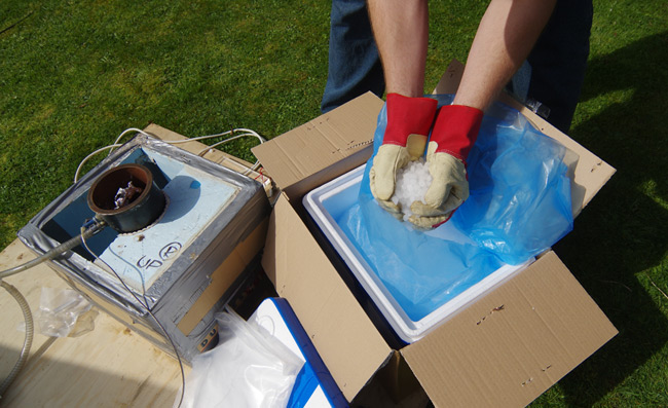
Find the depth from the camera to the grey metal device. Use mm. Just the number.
927

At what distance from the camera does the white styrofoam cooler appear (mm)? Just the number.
901

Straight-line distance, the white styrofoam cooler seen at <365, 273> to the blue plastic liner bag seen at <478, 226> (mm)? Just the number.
239

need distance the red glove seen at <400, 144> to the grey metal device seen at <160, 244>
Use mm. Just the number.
516

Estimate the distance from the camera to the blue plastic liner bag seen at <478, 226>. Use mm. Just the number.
896

